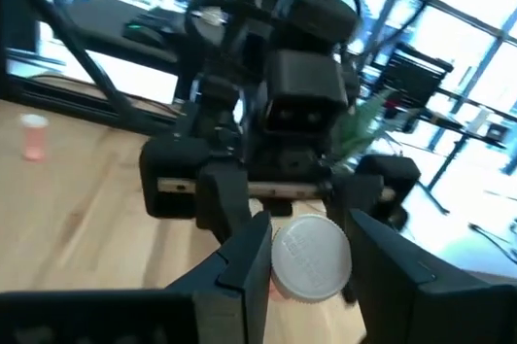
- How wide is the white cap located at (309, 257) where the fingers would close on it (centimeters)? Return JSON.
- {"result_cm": 2.4}
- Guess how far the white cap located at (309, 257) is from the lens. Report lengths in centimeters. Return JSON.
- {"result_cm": 9.1}
